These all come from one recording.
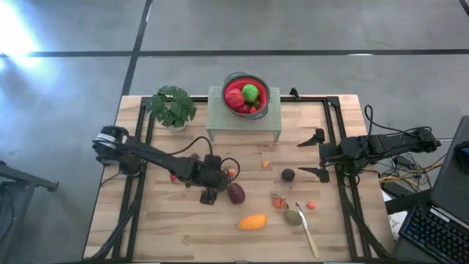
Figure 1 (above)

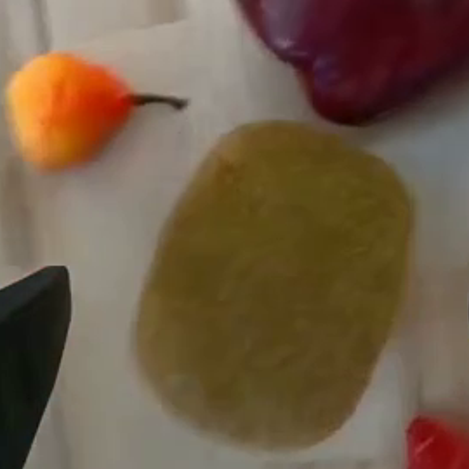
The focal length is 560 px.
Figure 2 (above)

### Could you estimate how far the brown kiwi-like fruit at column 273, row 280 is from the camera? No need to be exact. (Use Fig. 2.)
11 centimetres

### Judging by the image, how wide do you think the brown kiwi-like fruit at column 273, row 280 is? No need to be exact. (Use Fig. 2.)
5 centimetres

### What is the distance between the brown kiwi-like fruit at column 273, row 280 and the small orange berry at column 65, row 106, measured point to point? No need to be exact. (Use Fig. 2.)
7 centimetres

